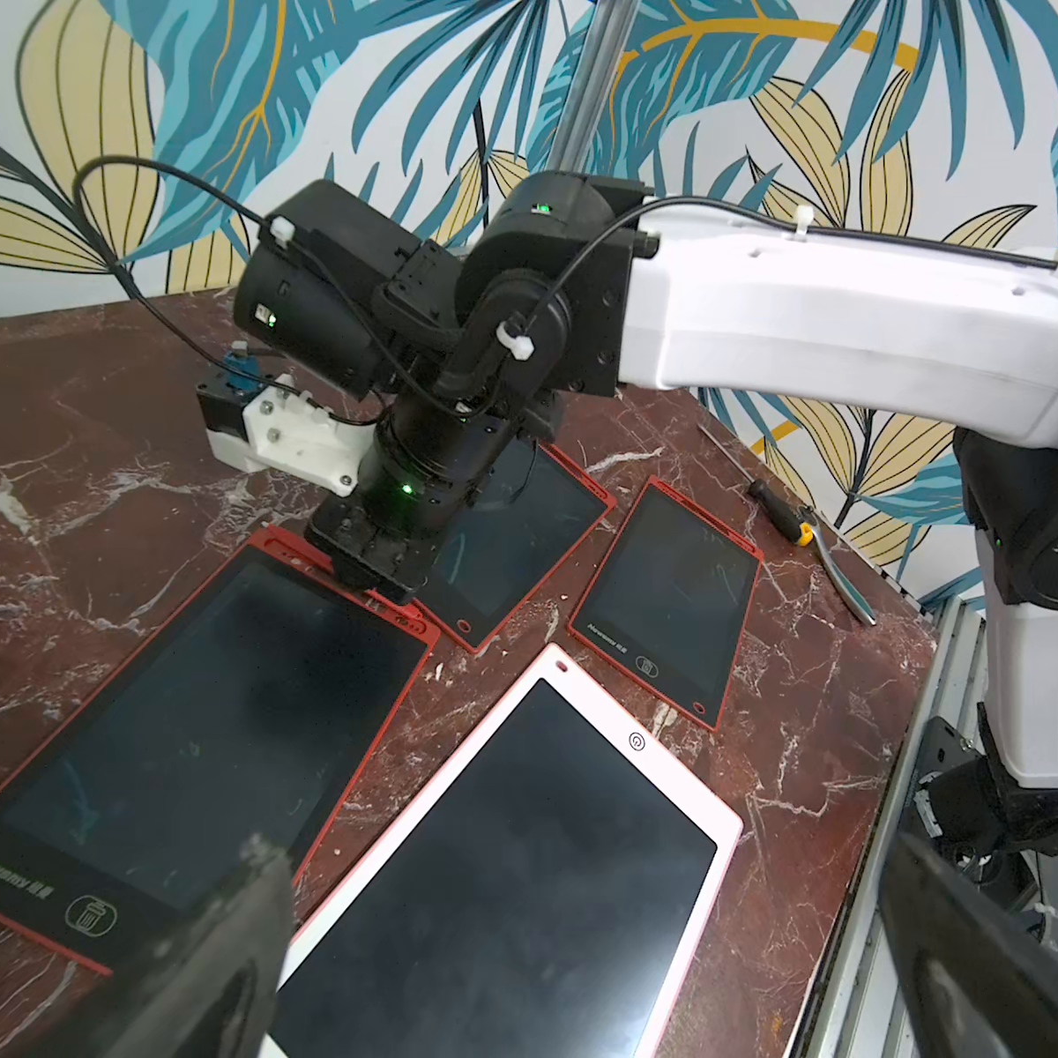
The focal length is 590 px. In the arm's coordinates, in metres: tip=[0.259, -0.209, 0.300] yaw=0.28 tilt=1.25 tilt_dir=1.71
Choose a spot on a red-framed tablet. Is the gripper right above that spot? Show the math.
Red-framed tablet: pixel (666, 604)
Where the gripper would land: (349, 1034)
Error right in the picture ≈ 0.198 m
Error up in the picture ≈ 0.290 m
Picture right, in the arm's axes = (cos(yaw), sin(yaw)) = (cos(0.28), sin(0.28)) = (0.961, 0.276)
Picture up, in the arm's axes = (-sin(yaw), cos(yaw)) = (-0.276, 0.961)
Move = error right · picture right + error up · picture up = 0.198 · (0.961, 0.276) + 0.290 · (-0.276, 0.961) = (0.110, 0.333) m
New position = tip + move = (0.259, -0.209) + (0.110, 0.333) = (0.369, 0.124) m
Distance to move = √(0.110² + 0.333²) = 0.351 m
Lined up (within 0.02 m)? 0.351 ≥ 0.02, so no
